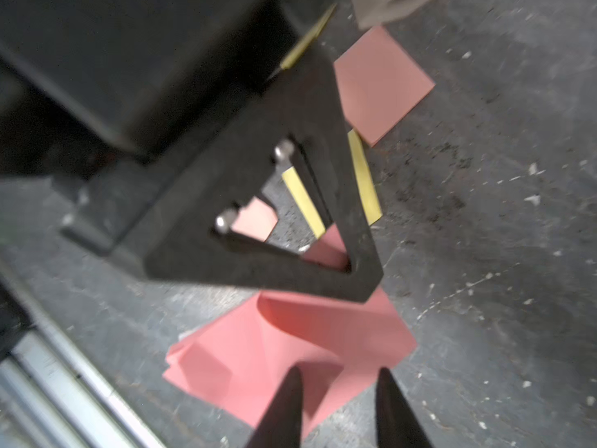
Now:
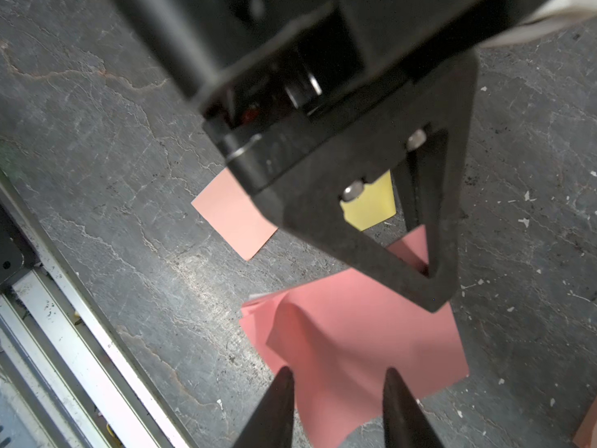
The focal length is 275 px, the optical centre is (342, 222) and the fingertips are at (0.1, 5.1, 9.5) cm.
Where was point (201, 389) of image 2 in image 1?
[204, 429]
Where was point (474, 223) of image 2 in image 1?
[473, 210]
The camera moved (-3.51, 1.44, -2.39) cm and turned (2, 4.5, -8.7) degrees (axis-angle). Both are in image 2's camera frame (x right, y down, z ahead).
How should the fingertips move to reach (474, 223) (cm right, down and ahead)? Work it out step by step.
Same point in image 1: (473, 210)
Lens distortion: small
Without the rotation = (473, 210) rotated by (-2, -4.5, 8.7) degrees = (447, 238)
Disparity in x = 447 - 474 = -27 px
Pixels from centre = 447 - 342 = 105 px
Depth = (focal length * move right - pixels from centre * move ahead) / disparity = (275 * (-3.51) - 105 * (-2.39)) / (-27) = (-965.25 - (-250.95)) / (-27) = -714.3 / (-27) = 26.5 cm
Right of the camera = (x - centre x) * depth / focal length = (474 - 342) * 26.5 / 275 = 12.7 cm
Down from the camera = (y - centre y) * depth / focal length = (223 - 222) * 26.5 / 275 = 0.1 cm
From the fingertips = (right, down, depth) - fingertips = (12.7, 0.1, 26.5) - (0.1, 5.1, 9.5) = (12.6, -5.0, 17.0) cm
Between the fingers? no
